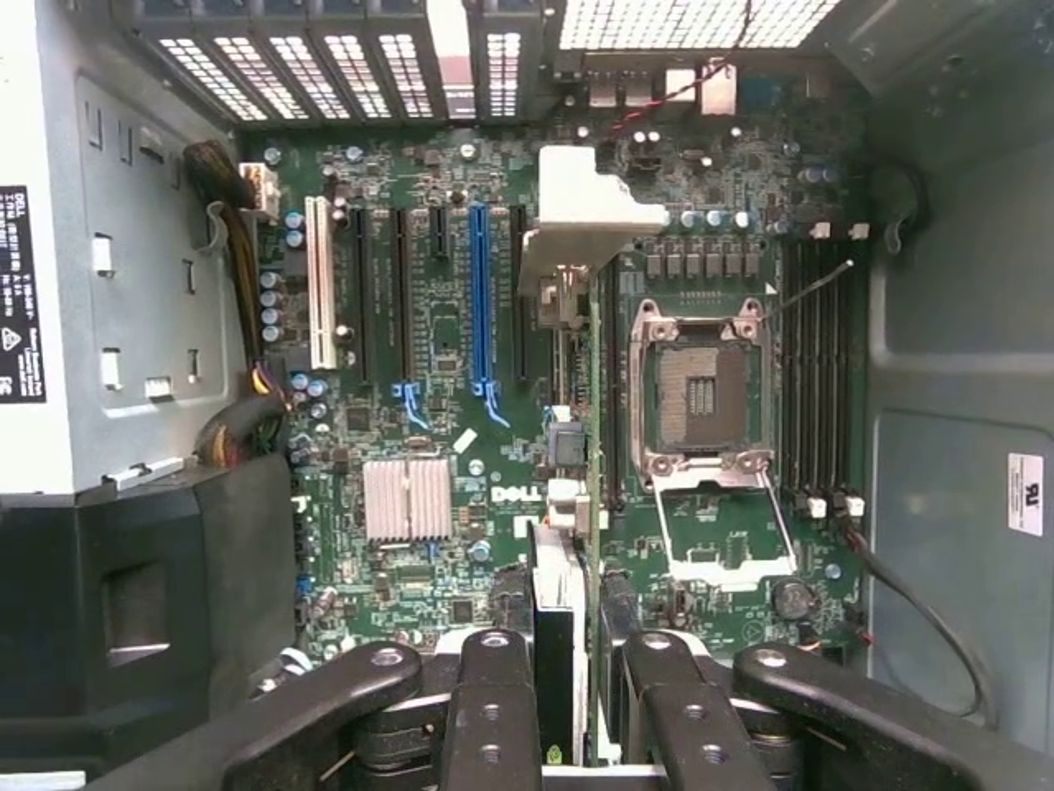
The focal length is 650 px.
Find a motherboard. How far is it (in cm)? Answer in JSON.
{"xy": [445, 396], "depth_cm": 34.2}
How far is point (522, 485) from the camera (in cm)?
34.7
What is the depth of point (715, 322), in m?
0.342
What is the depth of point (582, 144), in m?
0.335
